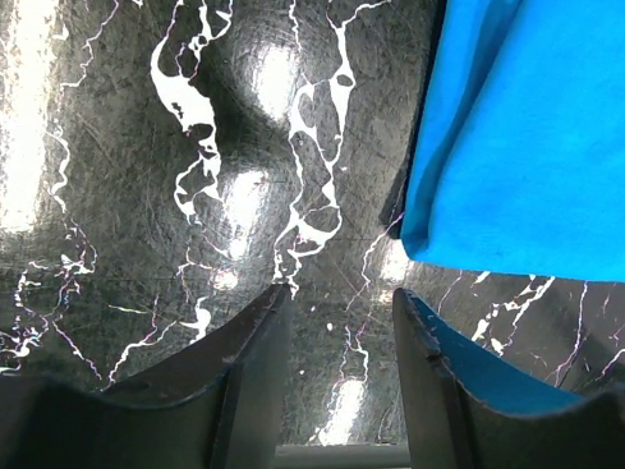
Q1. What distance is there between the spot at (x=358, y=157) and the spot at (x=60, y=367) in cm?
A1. 16.1 centimetres

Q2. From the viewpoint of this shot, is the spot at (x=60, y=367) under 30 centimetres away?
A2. yes

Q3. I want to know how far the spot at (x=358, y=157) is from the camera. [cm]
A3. 22.0 centimetres

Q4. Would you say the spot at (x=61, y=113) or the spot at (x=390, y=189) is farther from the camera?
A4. the spot at (x=390, y=189)

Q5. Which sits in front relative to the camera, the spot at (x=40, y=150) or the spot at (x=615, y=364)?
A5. the spot at (x=40, y=150)

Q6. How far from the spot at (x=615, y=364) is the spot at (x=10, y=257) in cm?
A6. 36.4 centimetres

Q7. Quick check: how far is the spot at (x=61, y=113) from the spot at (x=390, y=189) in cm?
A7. 13.6 centimetres

